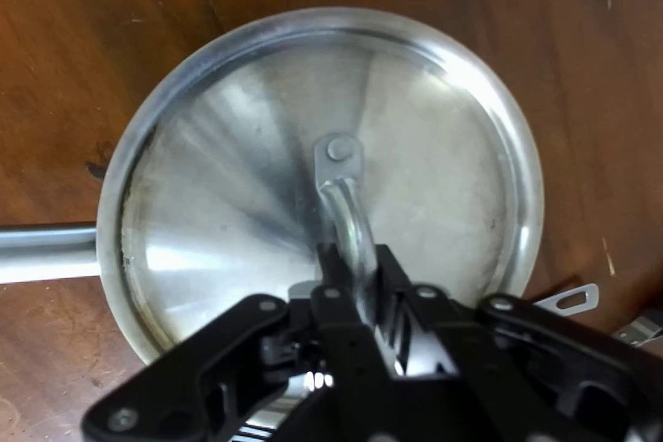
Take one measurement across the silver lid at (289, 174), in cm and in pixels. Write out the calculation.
Physical span ≈ 17.3 cm
Opposite edges: (98, 208), (531, 132)
Span in the image = √((531 - 98)² + (208 - 132)²) = 440 px
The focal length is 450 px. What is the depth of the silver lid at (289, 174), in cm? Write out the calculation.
Depth = focal length · physical span / span in the image = 450 · 17.3 / 440 = 17.7 cm
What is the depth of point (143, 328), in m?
0.186
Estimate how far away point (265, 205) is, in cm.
18.0
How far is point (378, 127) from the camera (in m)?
0.177
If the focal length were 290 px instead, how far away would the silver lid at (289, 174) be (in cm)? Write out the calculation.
Depth = focal length · physical span / span in the image = 290 · 17.3 / 440 = 11.4 cm
